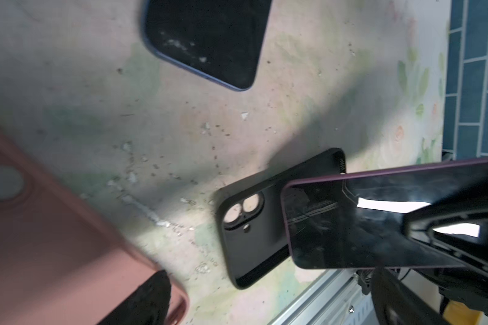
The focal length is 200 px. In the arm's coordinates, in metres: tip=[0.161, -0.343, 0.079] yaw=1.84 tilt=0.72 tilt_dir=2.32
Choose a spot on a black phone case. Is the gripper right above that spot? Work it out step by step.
Black phone case: pixel (255, 246)
Where the gripper would land: (207, 221)
Offset right in the image ≈ 0.039 m
Offset up in the image ≈ -0.032 m
Image right, in the arm's axes = (cos(yaw), sin(yaw)) = (cos(1.84), sin(1.84)) = (-0.266, 0.964)
Image up, in the arm's axes = (-sin(yaw), cos(yaw)) = (-0.964, -0.266)
Move = offset right × image right + offset up × image up = 0.039 × (-0.266, 0.964) + (-0.032) × (-0.964, -0.266) = (0.020, 0.046) m
Goal = tip + move = (0.161, -0.343) + (0.020, 0.046) = (0.181, -0.297) m
Length of the move = √(0.020² + 0.046²) = 0.050 m
Lined up (within 0.02 m)? 0.050 ≥ 0.02, so no
